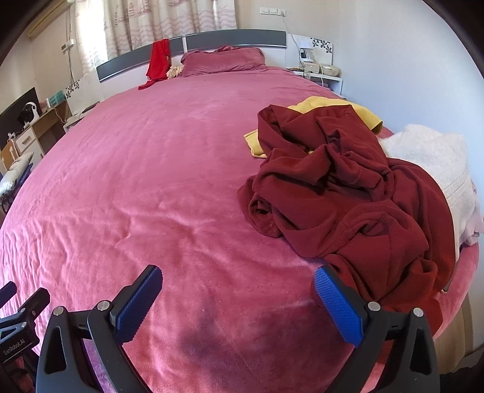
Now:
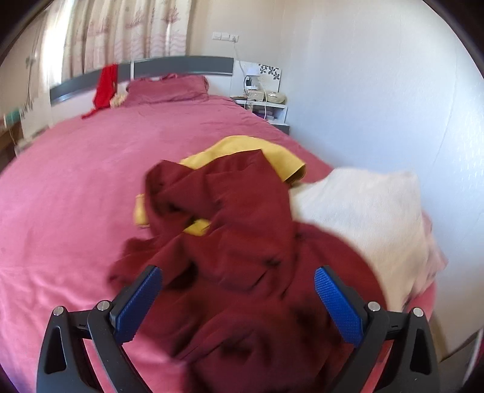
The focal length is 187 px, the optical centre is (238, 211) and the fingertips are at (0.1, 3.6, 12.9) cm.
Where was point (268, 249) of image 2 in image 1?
[379, 164]
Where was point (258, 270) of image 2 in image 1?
[377, 175]
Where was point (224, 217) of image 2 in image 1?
[343, 143]
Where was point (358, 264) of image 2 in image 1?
[434, 185]
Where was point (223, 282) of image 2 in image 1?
[358, 180]
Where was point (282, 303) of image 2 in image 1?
[394, 203]
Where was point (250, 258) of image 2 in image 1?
[370, 167]
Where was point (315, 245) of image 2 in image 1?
[405, 168]
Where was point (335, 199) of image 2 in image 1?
[411, 144]
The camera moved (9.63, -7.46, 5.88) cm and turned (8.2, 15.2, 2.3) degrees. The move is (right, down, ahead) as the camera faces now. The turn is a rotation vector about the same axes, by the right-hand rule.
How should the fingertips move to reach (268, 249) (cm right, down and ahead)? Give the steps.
In image 1: (379, 164)
Lens distortion: too large to triangulate
Depth ≈ 18.2 cm
Right of the camera = (x - centre x) * depth / focal length = (268 - 238) * 18.2 / 187 = 2.9 cm
Down from the camera = (y - centre y) * depth / focal length = (249 - 211) * 18.2 / 187 = 3.7 cm
Offset = (right, down, depth) - fingertips = (2.9, 3.7, 18.2) - (0.1, 3.6, 12.9) = (2.8, 0.1, 5.3) cm
Would closing now pinch that exact spot? no
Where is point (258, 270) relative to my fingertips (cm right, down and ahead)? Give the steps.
In image 1: (377, 175)
Lens distortion: too large to triangulate
Depth ≈ 17.2 cm
Right of the camera ≈ 1.9 cm
Down from the camera ≈ 5.6 cm
Offset = (right, down, depth) - fingertips = (1.9, 5.6, 17.2) - (0.1, 3.6, 12.9) = (1.8, 2.0, 4.3) cm
Would closing now pinch that exact spot? no
